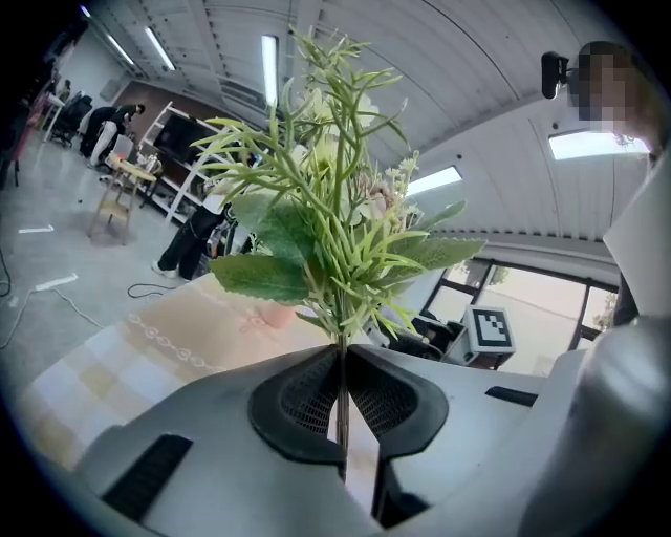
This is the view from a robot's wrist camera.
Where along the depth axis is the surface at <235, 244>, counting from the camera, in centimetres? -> Roughly 232 cm.
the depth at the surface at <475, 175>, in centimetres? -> Roughly 151 cm.
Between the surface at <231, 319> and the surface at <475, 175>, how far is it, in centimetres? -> Roughly 267 cm.
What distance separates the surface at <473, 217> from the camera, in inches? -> Roughly 87 in.
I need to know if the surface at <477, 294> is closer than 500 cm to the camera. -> Yes.
